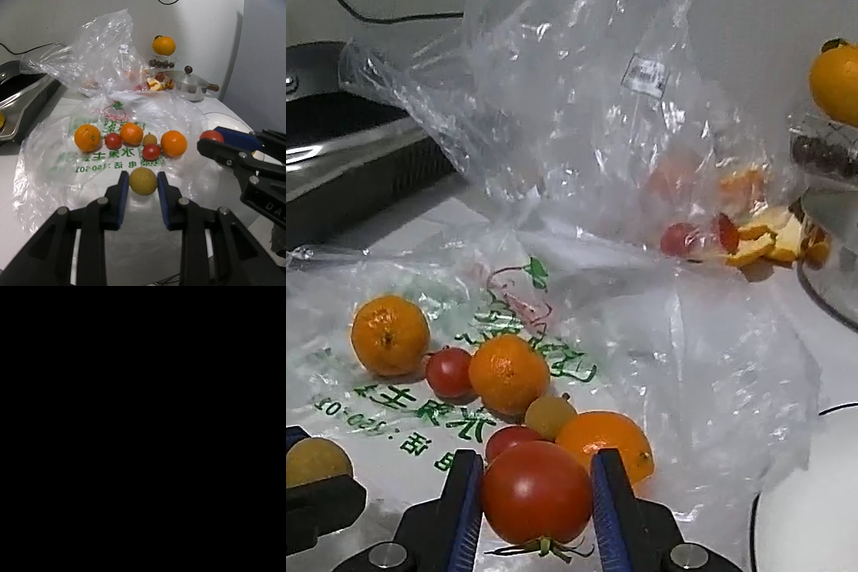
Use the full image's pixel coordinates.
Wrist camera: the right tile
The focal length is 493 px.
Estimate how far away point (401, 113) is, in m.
0.436
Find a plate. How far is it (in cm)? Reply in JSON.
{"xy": [820, 506], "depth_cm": 19.1}
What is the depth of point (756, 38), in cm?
47.1
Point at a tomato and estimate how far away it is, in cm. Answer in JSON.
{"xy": [535, 492], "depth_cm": 10.7}
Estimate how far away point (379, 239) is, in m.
0.427
